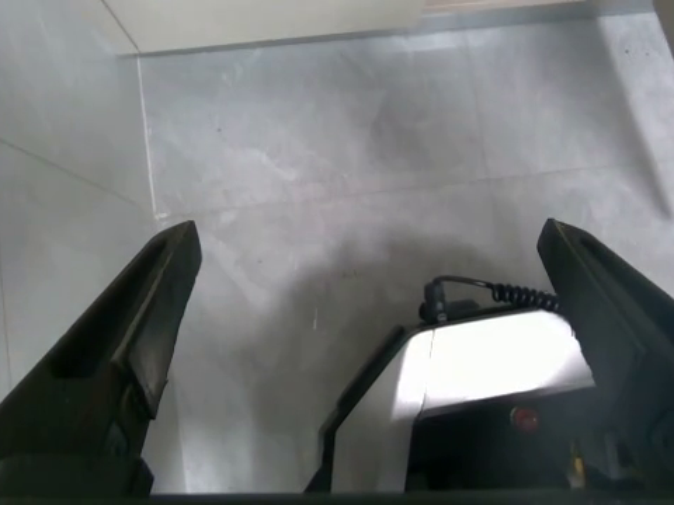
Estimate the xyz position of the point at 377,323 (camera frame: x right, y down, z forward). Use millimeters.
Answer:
(64, 114, 749)

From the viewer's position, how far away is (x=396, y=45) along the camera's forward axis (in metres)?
0.76

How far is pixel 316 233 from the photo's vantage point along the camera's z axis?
0.75 meters

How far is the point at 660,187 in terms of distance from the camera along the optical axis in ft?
2.69

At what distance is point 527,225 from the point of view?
31.03 inches

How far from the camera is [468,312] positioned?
549 mm

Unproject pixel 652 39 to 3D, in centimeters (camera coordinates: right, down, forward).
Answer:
(55.6, -37.6, 81.2)

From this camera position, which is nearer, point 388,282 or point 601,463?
point 601,463

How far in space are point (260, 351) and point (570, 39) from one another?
29.20 inches

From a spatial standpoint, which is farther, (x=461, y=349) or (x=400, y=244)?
(x=400, y=244)

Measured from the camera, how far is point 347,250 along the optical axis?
2.468 ft

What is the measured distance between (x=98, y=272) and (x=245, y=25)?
355 mm

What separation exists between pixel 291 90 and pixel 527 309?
491 mm

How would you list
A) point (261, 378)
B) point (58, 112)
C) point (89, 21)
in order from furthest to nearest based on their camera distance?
1. point (261, 378)
2. point (89, 21)
3. point (58, 112)

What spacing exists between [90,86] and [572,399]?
26.53 inches

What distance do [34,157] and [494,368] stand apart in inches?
20.04

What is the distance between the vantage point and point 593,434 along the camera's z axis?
20.88 inches

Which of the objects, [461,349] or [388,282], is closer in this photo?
[461,349]

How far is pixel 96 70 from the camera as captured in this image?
1.869 ft

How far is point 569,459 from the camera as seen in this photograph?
0.52 meters

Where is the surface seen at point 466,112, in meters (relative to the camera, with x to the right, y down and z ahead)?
(0.218, -0.235, 0.777)

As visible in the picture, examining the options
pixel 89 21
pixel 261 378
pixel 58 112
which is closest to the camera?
pixel 58 112

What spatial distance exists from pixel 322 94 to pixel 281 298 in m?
0.34
